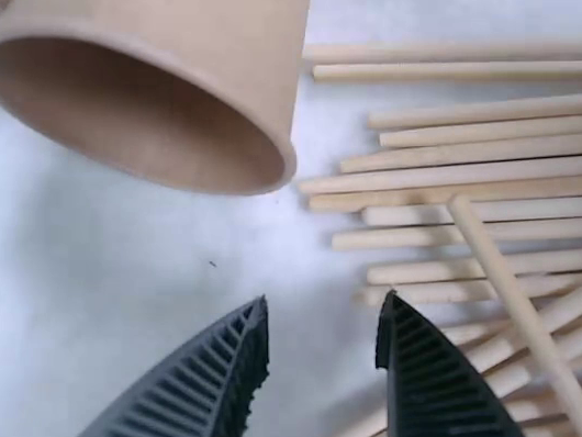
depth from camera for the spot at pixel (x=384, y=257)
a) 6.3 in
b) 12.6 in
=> a
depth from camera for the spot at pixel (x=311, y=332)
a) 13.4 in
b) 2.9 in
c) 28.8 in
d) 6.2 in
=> d
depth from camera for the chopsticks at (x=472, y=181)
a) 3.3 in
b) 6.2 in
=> b
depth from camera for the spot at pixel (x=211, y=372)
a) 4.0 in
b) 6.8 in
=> a
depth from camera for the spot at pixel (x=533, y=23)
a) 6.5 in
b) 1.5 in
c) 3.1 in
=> a
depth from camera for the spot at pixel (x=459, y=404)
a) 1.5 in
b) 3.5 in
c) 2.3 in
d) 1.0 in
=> b
